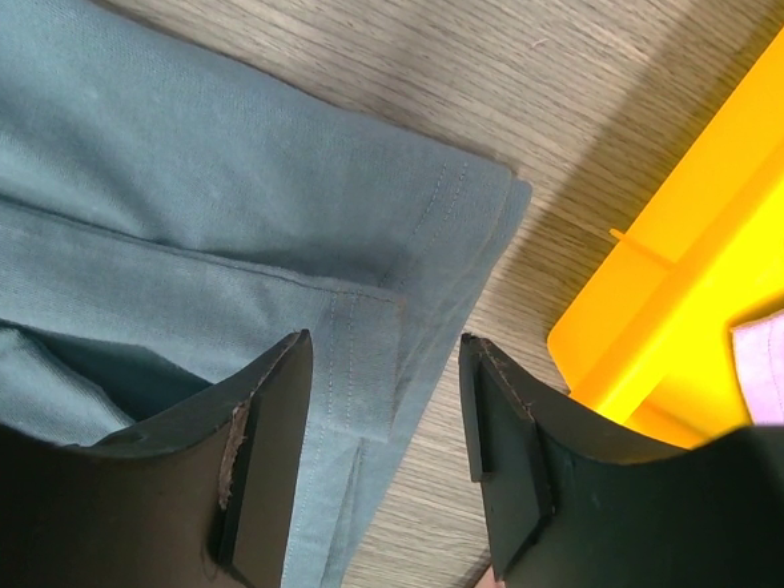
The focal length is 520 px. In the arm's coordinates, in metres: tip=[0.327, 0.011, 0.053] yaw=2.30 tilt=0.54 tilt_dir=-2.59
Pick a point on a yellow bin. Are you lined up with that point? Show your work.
Yellow bin: at (702, 266)
Where the gripper would land: (379, 309)
Offset right in the picture ≈ 0.075 m
Offset up in the picture ≈ 0.030 m
Picture right, in the arm's axes = (cos(yaw), sin(yaw)) = (cos(2.30), sin(2.30)) = (-0.666, 0.746)
Picture up, in the arm's axes = (-sin(yaw), cos(yaw)) = (-0.746, -0.666)
Move = offset right × picture right + offset up × picture up = 0.075 × (-0.666, 0.746) + 0.030 × (-0.746, -0.666) = (-0.072, 0.036) m
Goal = tip + move = (0.327, 0.011) + (-0.072, 0.036) = (0.255, 0.047) m
Distance to move = √((-0.072)² + 0.036²) = 0.080 m
Lined up (within 0.02 m)? 0.080 ≥ 0.02, so no
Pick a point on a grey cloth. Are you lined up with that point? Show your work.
Grey cloth: at (177, 210)
Where the gripper would land: (379, 309)
Offset right in the picture ≈ -0.065 m
Offset up in the picture ≈ 0.034 m
Picture right, in the arm's axes = (cos(yaw), sin(yaw)) = (cos(2.30), sin(2.30)) = (-0.666, 0.746)
Picture up, in the arm's axes = (-sin(yaw), cos(yaw)) = (-0.746, -0.666)
Move = offset right × picture right + offset up × picture up = -0.065 × (-0.666, 0.746) + 0.034 × (-0.746, -0.666) = (0.018, -0.071) m
Goal = tip + move = (0.327, 0.011) + (0.018, -0.071) = (0.345, -0.060) m
Distance to move = √(0.018² + (-0.071)²) = 0.073 m
Lined up (within 0.02 m)? 0.073 ≥ 0.02, so no
